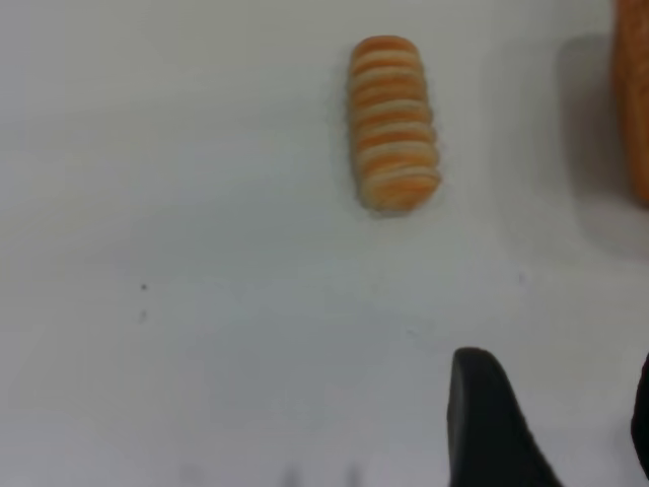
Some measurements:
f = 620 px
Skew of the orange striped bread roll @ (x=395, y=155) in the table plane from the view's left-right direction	86 degrees
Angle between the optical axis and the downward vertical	22 degrees
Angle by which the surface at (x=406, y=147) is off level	3 degrees
